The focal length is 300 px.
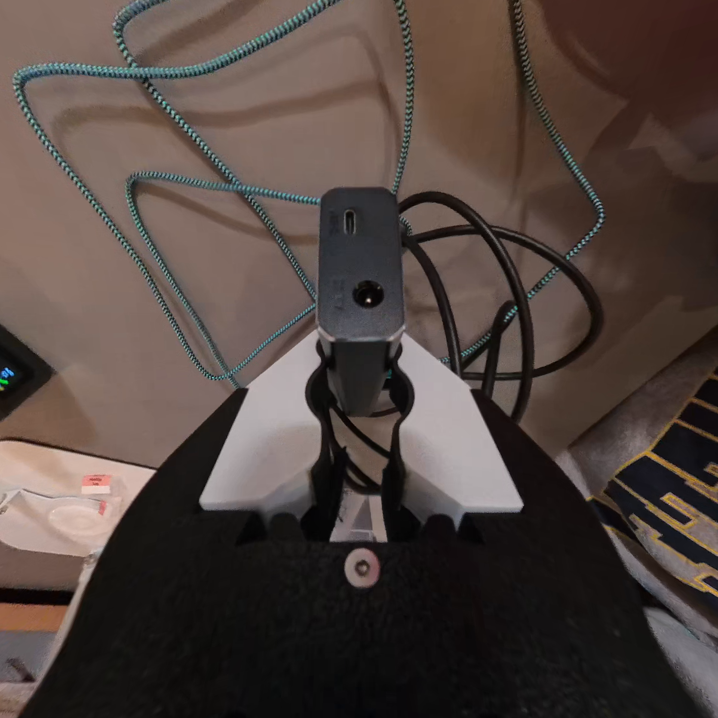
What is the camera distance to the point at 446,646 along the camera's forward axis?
0.042m

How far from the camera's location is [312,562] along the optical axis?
0.165 feet

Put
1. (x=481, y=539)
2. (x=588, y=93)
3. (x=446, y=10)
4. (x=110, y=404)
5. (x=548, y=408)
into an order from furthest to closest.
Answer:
(x=548, y=408)
(x=110, y=404)
(x=588, y=93)
(x=446, y=10)
(x=481, y=539)

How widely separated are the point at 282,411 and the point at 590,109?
0.227 meters

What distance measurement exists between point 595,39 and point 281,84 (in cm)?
15.7

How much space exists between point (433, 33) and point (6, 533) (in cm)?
61.2

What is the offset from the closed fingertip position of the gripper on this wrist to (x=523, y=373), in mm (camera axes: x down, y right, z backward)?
(23, 95, -22)

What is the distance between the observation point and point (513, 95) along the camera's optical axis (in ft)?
0.524

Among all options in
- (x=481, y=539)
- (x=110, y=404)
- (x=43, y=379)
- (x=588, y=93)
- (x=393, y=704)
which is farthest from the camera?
(x=110, y=404)

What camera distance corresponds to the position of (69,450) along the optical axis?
290mm

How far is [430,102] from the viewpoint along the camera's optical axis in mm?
159

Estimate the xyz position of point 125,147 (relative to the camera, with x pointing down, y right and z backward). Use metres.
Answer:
(-0.112, -0.124, -0.160)

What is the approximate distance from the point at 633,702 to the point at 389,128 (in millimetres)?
211

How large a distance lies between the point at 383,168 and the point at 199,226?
0.116m

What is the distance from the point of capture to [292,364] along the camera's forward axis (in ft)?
0.347

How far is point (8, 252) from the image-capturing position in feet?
0.606

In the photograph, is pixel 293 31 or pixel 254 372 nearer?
pixel 293 31

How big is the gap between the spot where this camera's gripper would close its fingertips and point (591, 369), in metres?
0.250

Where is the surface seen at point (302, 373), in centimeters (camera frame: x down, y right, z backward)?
(0.5, -1.9, -10.1)

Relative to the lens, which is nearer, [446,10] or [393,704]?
[393,704]

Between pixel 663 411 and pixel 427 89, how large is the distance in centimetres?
34.3

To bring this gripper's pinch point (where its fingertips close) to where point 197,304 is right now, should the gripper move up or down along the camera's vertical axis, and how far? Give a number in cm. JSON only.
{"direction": "up", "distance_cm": 2.4}

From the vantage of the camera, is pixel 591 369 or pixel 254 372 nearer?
pixel 254 372

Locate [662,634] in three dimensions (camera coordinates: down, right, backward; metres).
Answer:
(0.298, 0.329, -0.326)

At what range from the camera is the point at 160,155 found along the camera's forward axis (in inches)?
6.43

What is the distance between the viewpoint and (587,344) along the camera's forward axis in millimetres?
211

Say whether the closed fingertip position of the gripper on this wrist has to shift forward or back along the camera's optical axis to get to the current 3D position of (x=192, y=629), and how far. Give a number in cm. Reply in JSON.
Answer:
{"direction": "back", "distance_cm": 10.9}
